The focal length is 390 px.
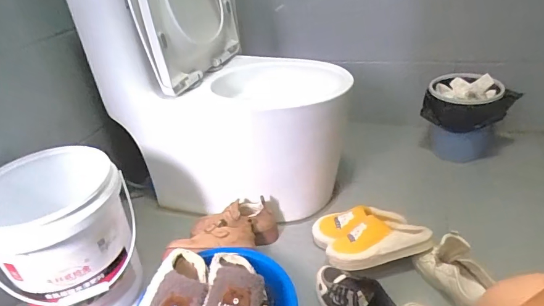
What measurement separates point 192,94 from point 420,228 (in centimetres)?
67.1

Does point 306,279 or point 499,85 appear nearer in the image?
point 306,279

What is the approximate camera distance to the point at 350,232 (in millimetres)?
969

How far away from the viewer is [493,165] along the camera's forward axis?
1290 millimetres

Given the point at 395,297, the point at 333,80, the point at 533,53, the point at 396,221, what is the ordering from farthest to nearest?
the point at 533,53 → the point at 333,80 → the point at 396,221 → the point at 395,297

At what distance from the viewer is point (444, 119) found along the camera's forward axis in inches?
45.56

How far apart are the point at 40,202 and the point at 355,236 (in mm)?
751

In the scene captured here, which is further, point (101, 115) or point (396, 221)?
point (101, 115)

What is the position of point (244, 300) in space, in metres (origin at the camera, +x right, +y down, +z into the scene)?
(-0.051, 0.276, 0.739)

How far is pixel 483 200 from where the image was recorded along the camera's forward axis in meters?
1.271

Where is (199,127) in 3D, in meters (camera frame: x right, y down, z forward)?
(-0.196, -0.069, 1.066)

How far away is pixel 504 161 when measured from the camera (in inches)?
50.54

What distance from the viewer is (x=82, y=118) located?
1.124 m

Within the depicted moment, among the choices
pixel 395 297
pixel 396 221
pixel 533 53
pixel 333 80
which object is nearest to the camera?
pixel 395 297

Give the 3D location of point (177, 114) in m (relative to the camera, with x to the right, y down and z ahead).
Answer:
(-0.255, -0.104, 1.061)

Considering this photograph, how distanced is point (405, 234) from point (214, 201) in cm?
53.6

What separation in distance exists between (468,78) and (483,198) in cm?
38.8

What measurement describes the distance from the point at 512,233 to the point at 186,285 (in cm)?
102.9

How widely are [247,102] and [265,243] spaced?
0.388m

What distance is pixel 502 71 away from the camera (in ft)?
4.271

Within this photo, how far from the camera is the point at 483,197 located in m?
1.275

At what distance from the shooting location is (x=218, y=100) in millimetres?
1035
